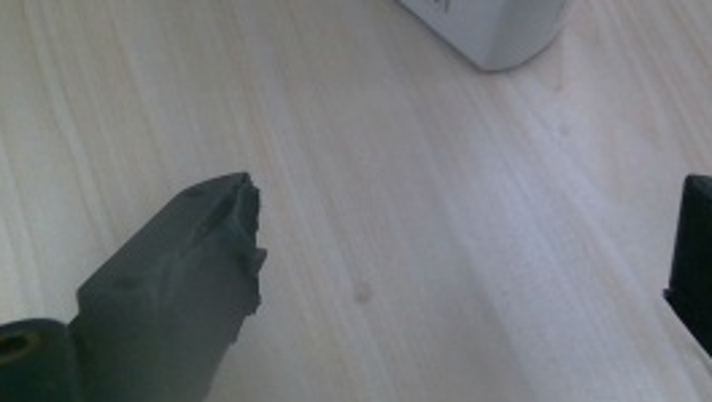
From where the picture was taken, pixel (130,387) is about 7.1 centimeters away.
Measured from the camera, pixel (532,133) is 18.9 centimeters away.
The photo places pixel (287,79) at a depth of 19.9 centimeters.
Seen from the camera, pixel (381,219) lies at a depth of 18.6 centimeters.
